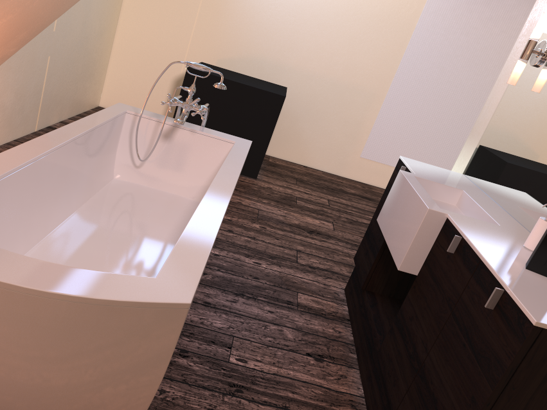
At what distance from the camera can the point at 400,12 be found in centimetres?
570

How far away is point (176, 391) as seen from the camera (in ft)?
6.82

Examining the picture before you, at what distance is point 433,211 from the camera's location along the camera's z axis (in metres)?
2.11

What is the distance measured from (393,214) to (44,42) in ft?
10.0

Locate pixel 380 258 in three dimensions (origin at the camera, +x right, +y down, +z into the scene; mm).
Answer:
(539, 270, 2861)

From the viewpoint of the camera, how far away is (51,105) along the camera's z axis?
474 cm

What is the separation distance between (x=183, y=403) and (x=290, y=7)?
4580 mm

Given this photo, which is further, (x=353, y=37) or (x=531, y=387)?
(x=353, y=37)

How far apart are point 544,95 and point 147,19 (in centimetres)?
432

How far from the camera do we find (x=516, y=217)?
2365 mm

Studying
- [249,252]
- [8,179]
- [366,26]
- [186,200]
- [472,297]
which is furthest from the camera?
[366,26]

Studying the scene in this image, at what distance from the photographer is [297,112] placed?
6031 millimetres

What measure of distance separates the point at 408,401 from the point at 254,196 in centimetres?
289

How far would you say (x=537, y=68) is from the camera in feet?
8.85

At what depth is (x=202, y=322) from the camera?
257cm

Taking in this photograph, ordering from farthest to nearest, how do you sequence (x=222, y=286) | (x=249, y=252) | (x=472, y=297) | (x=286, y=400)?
(x=249, y=252), (x=222, y=286), (x=286, y=400), (x=472, y=297)

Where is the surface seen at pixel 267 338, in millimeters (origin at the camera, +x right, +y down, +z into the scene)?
(-27, 617, 2612)

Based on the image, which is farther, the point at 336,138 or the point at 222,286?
the point at 336,138

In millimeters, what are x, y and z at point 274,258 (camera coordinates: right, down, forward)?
(4, 332, 3513)

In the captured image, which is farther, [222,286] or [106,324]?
[222,286]

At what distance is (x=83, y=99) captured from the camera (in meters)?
5.50

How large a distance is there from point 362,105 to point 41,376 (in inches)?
199

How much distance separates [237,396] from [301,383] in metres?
0.32
